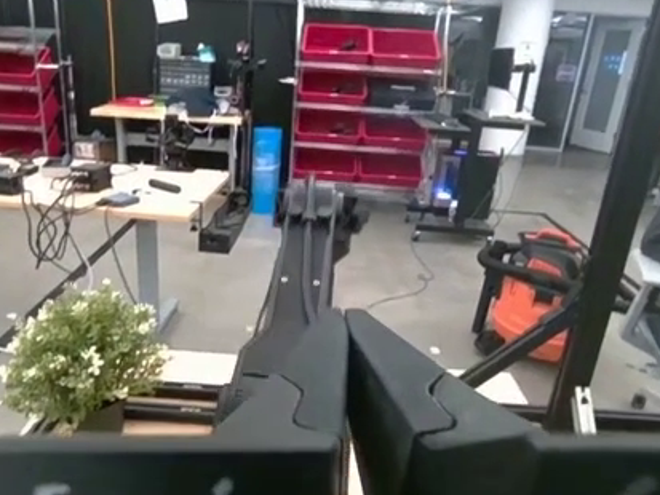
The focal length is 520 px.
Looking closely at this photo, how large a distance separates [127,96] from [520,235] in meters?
3.810

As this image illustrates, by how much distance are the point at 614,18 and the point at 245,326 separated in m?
4.485

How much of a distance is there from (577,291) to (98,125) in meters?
4.919

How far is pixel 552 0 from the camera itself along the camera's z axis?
4535 mm

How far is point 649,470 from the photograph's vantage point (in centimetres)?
3.6

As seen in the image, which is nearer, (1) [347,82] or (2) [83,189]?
(2) [83,189]

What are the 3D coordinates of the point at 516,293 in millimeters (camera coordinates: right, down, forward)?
(884, 217, 2520)

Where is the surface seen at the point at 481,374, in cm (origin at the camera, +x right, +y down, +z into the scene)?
(20.8, 17.6, 73.0)

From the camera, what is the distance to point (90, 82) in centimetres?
472.6

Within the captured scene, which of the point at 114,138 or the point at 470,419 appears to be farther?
the point at 114,138

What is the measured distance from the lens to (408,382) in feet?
0.240

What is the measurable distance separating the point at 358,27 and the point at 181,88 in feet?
5.602

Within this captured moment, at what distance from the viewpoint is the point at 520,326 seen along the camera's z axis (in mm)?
2489

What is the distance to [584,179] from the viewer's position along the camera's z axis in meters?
5.113

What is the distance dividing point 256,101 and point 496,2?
7.502ft

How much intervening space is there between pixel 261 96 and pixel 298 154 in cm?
64.8

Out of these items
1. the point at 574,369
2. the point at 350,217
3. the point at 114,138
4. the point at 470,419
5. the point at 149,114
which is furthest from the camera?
the point at 114,138

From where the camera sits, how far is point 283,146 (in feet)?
15.733

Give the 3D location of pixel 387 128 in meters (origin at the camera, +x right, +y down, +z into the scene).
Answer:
(0.516, -1.093, 4.790)

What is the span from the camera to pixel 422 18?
4.689 m

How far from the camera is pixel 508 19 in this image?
4.582 m

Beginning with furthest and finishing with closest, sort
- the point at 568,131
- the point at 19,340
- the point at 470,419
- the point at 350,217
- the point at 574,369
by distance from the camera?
the point at 568,131, the point at 574,369, the point at 19,340, the point at 350,217, the point at 470,419

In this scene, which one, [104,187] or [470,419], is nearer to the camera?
[470,419]
